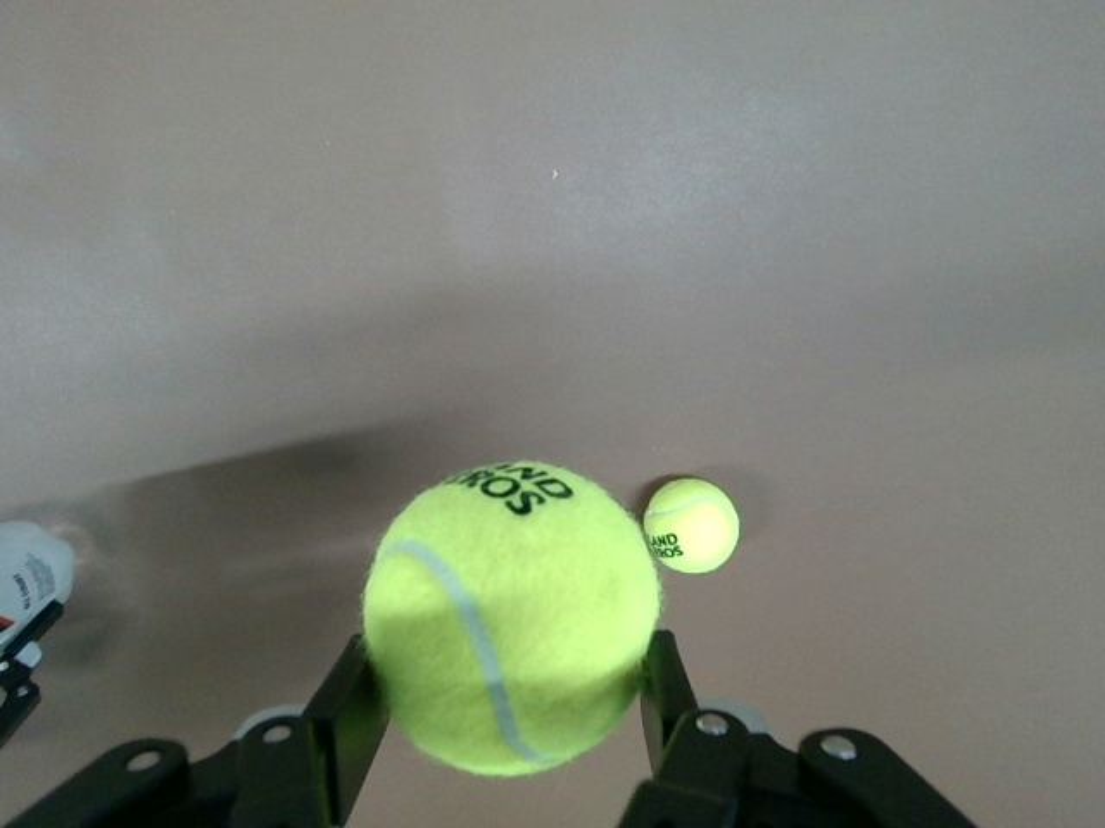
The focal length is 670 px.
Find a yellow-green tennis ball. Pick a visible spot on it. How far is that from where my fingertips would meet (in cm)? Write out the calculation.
Where the fingertips would meet: at (512, 659), depth ~ 16.4 cm
Yellow-green tennis ball: at (511, 594), depth ~ 12.8 cm
Forward = object depth - fingertip depth = 12.8 - 16.4 = -3.6 cm
Right of the fingertips ~ 0.2 cm
Down from the fingertips ~ -2.6 cm
Straight-line distance = sqrt(forward**2 + right**2 + down**2) = sqrt((-3.6)**2 + 0.2**2 + (-2.6)**2) = 4.4 cm
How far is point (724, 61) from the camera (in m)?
0.43
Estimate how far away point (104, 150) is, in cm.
44.3
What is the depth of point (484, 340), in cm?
47.9
